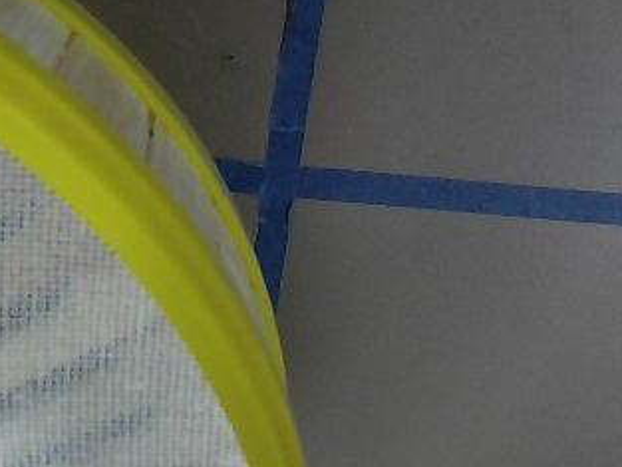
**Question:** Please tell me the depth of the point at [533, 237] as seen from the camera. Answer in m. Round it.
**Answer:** 0.28 m or so.

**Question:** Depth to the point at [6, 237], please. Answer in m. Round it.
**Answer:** It's roughly 0.14 m from the lens.

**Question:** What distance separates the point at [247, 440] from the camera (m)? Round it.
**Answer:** 0.12 m, roughly.

